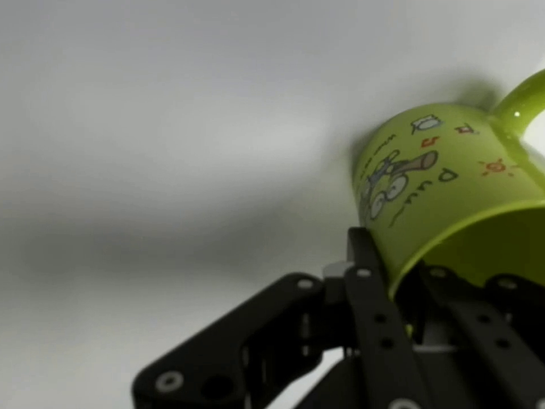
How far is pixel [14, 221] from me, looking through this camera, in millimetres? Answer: The depth is 248 millimetres.
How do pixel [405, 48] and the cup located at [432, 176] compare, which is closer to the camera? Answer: The cup located at [432, 176] is nearer.
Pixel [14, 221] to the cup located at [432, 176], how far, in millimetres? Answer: It's about 229 millimetres.
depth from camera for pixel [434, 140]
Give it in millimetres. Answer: 156 millimetres, roughly.
